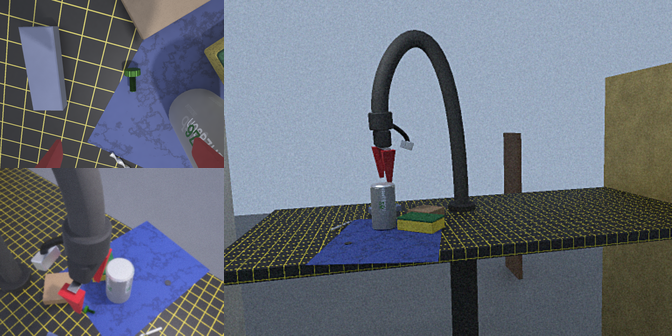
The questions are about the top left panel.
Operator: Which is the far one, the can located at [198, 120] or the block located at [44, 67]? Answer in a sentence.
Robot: Of the pair the can located at [198, 120] and the block located at [44, 67], the one farther out is the block.
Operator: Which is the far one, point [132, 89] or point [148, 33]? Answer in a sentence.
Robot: Of the pair point [132, 89] and point [148, 33], the one farther out is point [132, 89].
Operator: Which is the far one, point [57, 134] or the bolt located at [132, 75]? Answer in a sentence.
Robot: Of the pair point [57, 134] and the bolt located at [132, 75], the one farther out is point [57, 134].
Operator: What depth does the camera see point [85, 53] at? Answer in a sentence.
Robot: In camera coordinates, point [85, 53] has a depth of 20.6 cm.
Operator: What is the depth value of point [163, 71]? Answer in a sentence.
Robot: The z-distance from the camera to point [163, 71] is 20.7 cm.
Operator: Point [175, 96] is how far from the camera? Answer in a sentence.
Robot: The depth of point [175, 96] is 21.6 cm.
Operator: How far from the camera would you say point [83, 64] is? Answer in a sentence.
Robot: Point [83, 64] lies at roughly 21.0 cm from the camera.
